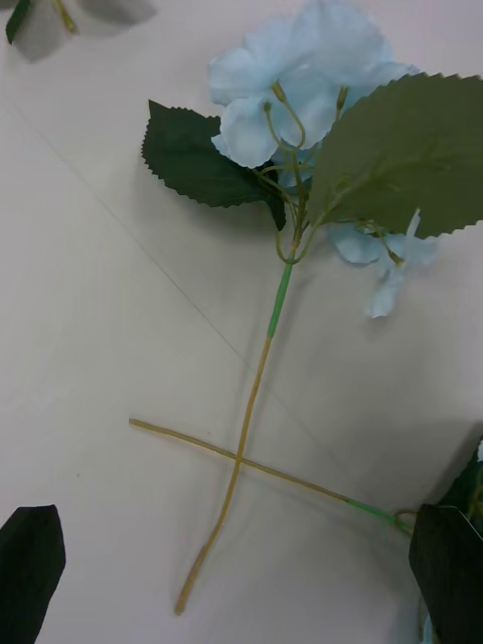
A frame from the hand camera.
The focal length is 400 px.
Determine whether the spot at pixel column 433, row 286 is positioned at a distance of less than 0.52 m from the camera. yep
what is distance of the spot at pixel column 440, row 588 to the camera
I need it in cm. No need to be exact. approximately 9 cm
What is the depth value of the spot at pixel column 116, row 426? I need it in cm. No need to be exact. approximately 22 cm
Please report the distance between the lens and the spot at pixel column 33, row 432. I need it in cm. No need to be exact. approximately 21 cm
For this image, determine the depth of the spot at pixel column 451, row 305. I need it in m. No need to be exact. approximately 0.28 m
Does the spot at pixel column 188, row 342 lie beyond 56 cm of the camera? nope
